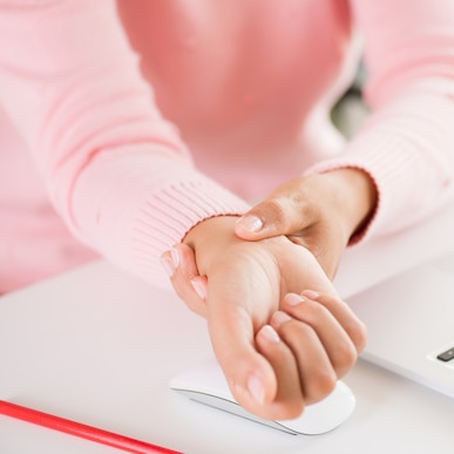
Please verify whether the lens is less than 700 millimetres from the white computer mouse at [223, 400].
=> no
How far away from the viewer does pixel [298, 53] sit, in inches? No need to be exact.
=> 51 inches
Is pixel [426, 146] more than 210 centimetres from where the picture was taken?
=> no
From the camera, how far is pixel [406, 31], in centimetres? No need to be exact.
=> 121 centimetres
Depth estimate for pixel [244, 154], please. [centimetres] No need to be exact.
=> 129 centimetres
